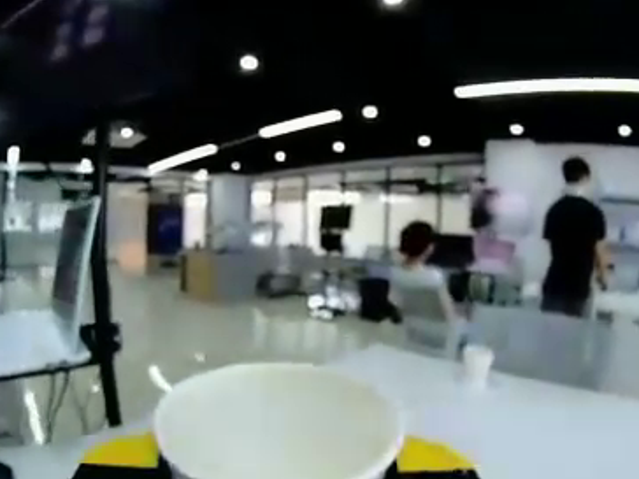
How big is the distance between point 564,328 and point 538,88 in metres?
3.324

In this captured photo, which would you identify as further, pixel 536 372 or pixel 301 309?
pixel 301 309

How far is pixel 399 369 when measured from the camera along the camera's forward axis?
3.283 ft

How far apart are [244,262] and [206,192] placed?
1549 millimetres

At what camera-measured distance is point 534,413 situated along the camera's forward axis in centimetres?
68.9

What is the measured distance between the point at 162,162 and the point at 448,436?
6.848 meters

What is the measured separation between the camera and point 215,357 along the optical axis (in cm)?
350.4

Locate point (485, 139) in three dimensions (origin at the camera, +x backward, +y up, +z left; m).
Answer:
(-5.451, 1.626, -2.679)

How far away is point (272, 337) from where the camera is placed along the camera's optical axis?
4299 millimetres

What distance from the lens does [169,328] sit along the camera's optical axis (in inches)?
167.57

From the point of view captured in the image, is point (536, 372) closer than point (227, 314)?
Yes

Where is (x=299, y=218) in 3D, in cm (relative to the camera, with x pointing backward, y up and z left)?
(-685.2, 38.6, 36.4)

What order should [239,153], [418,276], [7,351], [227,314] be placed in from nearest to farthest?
[7,351]
[418,276]
[227,314]
[239,153]

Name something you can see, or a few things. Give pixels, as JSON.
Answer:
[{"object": "white table", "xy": [608, 460]}]

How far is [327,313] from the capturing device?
5.688 m

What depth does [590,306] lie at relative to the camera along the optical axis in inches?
81.29

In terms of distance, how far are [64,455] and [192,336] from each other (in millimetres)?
3871

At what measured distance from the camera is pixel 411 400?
0.788 metres
